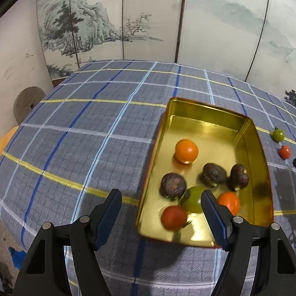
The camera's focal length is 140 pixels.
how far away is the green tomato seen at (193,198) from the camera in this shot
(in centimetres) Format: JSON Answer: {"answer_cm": 15.1}
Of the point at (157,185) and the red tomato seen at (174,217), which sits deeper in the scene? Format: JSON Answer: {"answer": "point at (157,185)"}
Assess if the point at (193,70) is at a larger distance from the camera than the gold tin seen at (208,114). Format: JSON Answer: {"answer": true}
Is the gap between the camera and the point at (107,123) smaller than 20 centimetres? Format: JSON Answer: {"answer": false}
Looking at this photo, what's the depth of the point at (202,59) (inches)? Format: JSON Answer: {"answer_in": 27.9}
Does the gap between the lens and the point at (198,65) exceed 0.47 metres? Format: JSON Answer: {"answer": true}
